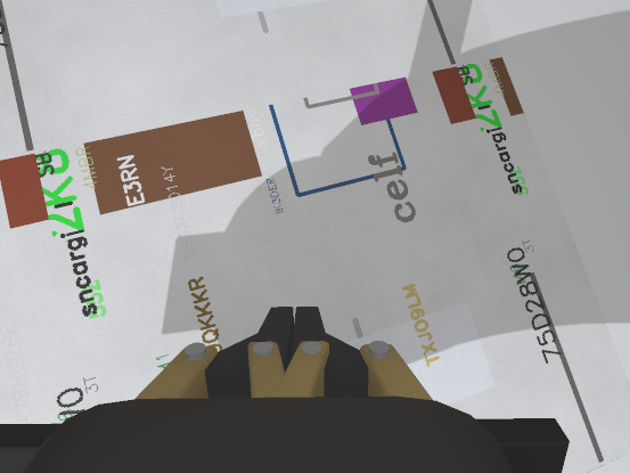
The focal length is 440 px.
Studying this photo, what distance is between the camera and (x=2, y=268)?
129 millimetres

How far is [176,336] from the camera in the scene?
0.132 metres

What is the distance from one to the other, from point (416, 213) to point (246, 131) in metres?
0.064

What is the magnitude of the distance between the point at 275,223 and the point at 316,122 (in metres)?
0.039

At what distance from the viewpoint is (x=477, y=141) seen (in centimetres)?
15.8

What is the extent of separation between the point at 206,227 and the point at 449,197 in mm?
84

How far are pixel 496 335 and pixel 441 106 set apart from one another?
0.084 meters

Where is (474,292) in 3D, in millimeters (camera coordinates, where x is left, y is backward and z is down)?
(-55, -147, 19)

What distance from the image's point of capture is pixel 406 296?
0.144 m

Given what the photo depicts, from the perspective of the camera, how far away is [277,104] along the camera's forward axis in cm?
15.0

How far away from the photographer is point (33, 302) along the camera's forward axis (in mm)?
129

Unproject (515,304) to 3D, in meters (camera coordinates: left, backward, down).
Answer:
(-0.069, -0.149, 0.024)

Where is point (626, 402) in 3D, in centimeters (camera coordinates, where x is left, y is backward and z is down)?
(-10.7, -14.8, 5.7)

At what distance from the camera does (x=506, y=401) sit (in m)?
0.142

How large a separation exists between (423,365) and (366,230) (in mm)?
47

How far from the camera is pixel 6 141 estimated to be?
0.136 metres

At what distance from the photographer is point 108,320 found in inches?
5.14
